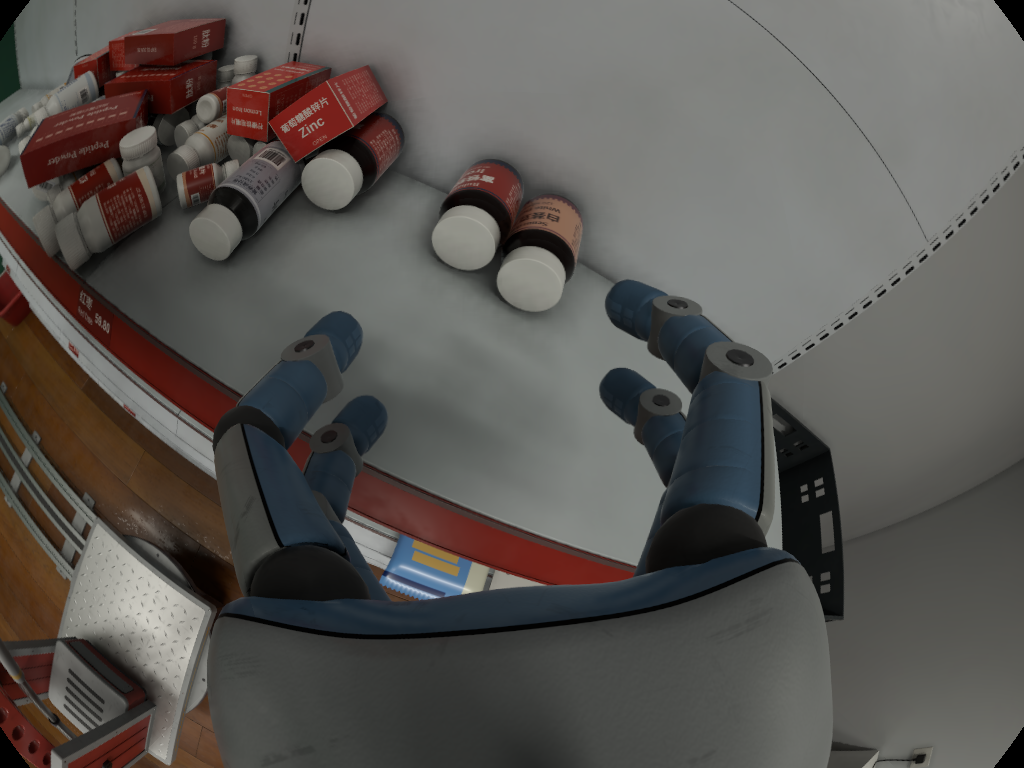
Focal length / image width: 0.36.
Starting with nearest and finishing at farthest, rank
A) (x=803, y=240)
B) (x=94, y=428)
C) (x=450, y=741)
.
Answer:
1. (x=450, y=741)
2. (x=803, y=240)
3. (x=94, y=428)

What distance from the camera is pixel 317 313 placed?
0.786ft

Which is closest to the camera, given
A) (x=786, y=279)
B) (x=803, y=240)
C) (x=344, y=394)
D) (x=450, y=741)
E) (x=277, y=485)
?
(x=450, y=741)

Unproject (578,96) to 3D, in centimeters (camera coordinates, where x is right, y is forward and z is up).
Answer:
(5.9, 25.6, 25.4)

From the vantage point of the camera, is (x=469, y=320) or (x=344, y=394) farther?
(x=469, y=320)

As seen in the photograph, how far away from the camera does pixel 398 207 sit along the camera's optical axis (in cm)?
32.6

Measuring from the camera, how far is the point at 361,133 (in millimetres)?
263

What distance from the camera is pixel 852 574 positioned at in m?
0.987

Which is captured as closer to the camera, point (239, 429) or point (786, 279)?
point (239, 429)

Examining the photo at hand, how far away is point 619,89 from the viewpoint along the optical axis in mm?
241

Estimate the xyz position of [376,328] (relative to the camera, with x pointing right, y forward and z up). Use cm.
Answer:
(-9.8, 25.4, 4.0)

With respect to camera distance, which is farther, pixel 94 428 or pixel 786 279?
pixel 94 428

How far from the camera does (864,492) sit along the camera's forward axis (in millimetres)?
792

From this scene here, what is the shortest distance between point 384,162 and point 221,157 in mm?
191

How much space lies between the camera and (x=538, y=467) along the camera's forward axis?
0.254m

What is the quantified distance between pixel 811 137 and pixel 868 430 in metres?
0.789

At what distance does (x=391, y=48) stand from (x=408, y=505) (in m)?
0.405

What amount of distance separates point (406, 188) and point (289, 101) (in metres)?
0.161

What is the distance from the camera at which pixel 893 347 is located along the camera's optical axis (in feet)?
1.406

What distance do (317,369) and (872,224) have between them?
0.481 metres

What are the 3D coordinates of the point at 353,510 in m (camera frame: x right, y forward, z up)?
(-0.102, 0.215, -0.081)

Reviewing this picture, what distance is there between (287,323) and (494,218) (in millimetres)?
181

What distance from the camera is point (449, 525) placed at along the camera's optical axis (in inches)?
8.79
